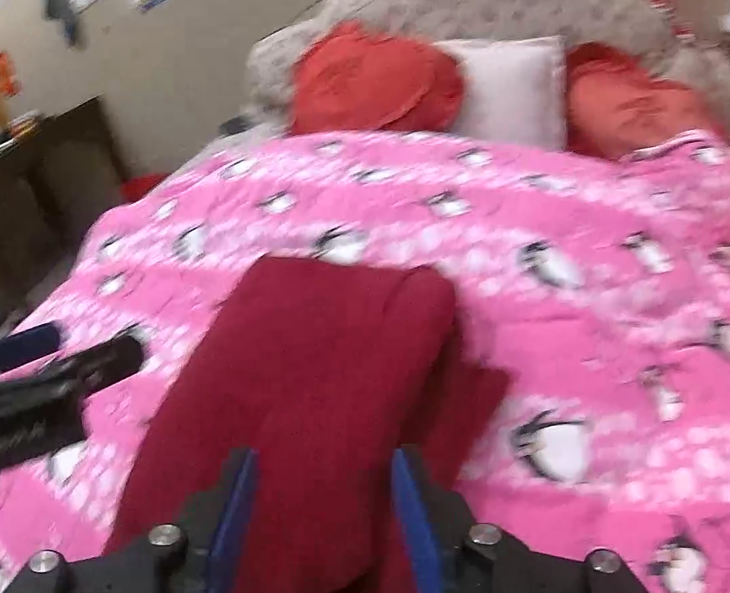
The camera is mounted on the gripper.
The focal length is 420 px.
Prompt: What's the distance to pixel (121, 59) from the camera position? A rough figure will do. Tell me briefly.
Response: It's about 1.33 metres away.

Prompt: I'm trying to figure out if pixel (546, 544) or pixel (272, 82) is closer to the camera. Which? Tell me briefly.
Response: Looks like pixel (546, 544).

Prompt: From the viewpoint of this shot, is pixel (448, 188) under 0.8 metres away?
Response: Yes

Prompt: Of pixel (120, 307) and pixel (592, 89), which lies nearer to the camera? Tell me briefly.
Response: Pixel (120, 307).

